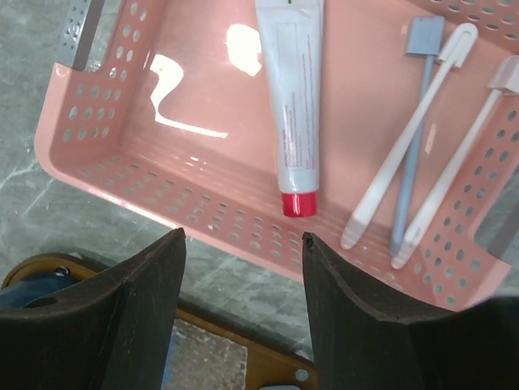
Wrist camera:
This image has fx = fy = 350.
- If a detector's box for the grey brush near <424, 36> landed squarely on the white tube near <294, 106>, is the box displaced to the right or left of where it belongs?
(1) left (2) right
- 1
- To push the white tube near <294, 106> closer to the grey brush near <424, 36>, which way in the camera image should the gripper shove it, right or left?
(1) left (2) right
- 2
